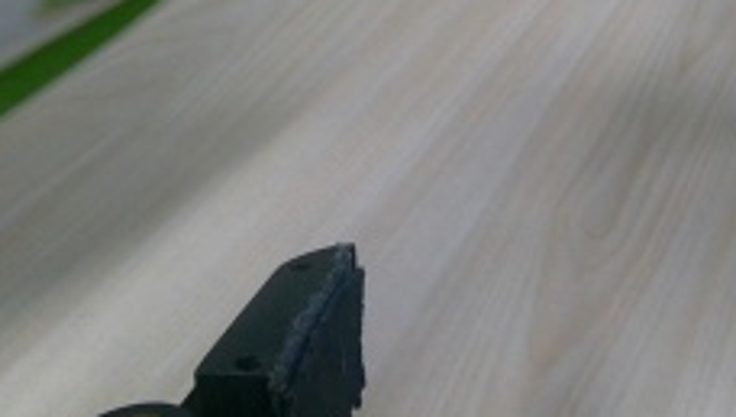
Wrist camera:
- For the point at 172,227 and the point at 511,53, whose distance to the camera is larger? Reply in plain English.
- Given the point at 172,227 and the point at 511,53, the farther one from the lens is the point at 511,53.
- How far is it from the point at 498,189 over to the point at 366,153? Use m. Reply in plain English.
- Measured in 3D, the distance from the point at 498,189 to the point at 366,153 is 0.046 meters.
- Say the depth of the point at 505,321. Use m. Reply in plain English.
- From the viewpoint of this photo, the point at 505,321 is 0.191 meters away.
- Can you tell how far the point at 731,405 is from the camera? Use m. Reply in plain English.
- The distance between the lens and the point at 731,405 is 0.168 meters.
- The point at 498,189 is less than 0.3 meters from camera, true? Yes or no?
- Yes
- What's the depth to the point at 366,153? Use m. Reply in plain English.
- The point at 366,153 lies at roughly 0.240 meters from the camera.
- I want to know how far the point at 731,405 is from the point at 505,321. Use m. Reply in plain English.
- The segment joining the point at 731,405 and the point at 505,321 has a length of 0.064 meters.
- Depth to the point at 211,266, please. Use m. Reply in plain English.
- The camera is separated from the point at 211,266 by 0.210 meters.
